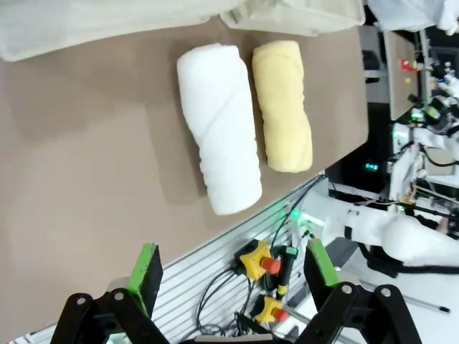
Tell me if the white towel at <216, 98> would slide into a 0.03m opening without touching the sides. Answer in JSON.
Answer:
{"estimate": false}
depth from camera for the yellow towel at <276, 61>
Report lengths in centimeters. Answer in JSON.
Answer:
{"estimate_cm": 35.2}
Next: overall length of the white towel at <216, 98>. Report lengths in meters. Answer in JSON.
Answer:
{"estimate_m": 0.207}
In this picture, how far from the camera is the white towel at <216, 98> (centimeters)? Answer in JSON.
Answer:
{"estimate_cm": 28.9}
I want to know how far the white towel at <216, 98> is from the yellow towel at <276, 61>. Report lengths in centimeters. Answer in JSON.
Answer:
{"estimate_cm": 13.2}
